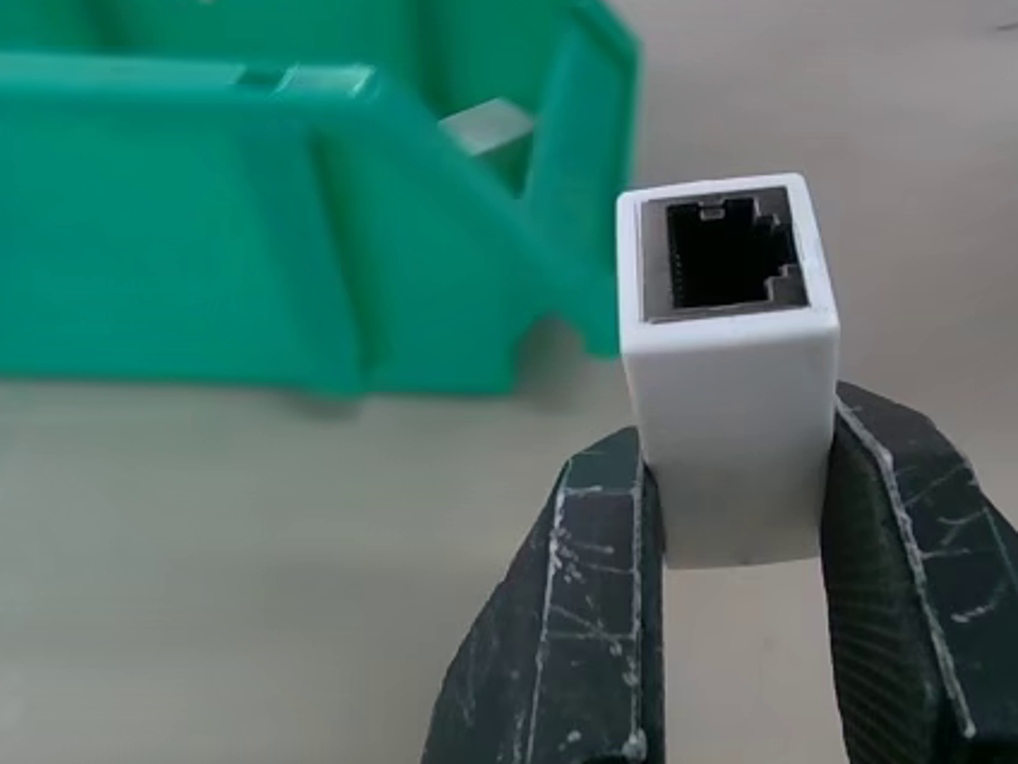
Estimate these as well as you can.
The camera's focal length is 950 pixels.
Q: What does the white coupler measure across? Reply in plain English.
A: The white coupler: about 0.017 meters.
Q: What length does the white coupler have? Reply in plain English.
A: It measures roughly 0.038 meters.
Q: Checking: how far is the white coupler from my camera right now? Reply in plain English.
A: About 0.075 meters from the camera.
